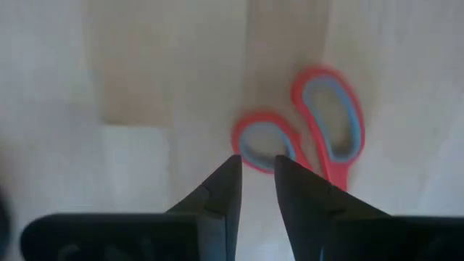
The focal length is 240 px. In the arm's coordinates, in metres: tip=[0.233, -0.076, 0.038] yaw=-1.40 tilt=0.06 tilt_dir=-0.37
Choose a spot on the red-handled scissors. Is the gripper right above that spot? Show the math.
Red-handled scissors: pixel (332, 170)
Spot straight below the gripper: (245, 137)
Offset right in the picture ≈ 0.059 m
Offset up in the picture ≈ -0.022 m
Picture right, in the arm's axes = (cos(yaw), sin(yaw)) = (cos(-1.40), sin(-1.40)) = (0.170, -0.985)
Picture up, in the arm's axes = (-sin(yaw), cos(yaw)) = (0.985, 0.170)
Move = offset right × picture right + offset up × picture up = 0.059 × (0.170, -0.985) + (-0.022) × (0.985, 0.170) = (-0.012, -0.062) m
New position = tip + move = (0.233, -0.076) + (-0.012, -0.062) = (0.221, -0.138) m
Distance to move = √((-0.012)² + (-0.062)²) = 0.063 m
Lined up (within 0.02 m)? 0.063 ≥ 0.02, so no
